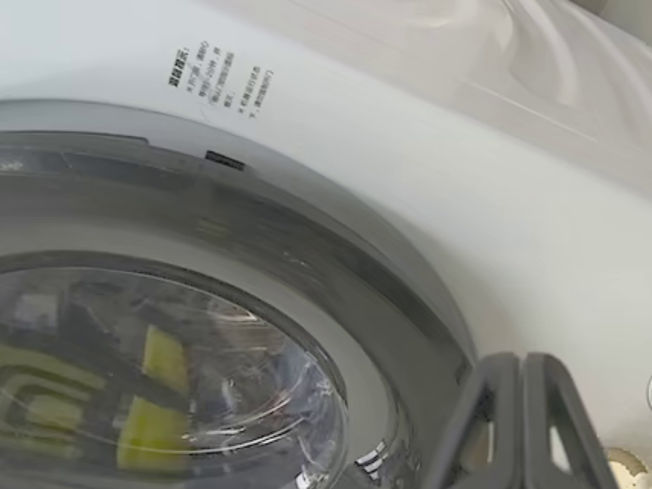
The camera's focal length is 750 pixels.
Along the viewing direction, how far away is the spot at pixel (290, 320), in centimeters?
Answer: 43 centimeters, roughly.
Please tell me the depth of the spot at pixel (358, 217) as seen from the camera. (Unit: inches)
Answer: 16 inches from the camera.
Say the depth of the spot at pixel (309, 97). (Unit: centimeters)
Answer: Estimated at 38 centimeters.
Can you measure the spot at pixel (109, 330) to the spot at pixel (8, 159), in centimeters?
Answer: Looks like 15 centimeters.
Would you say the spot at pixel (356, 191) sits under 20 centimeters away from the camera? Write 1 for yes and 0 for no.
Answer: 0
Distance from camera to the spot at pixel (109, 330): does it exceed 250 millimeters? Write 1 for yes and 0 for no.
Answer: 1
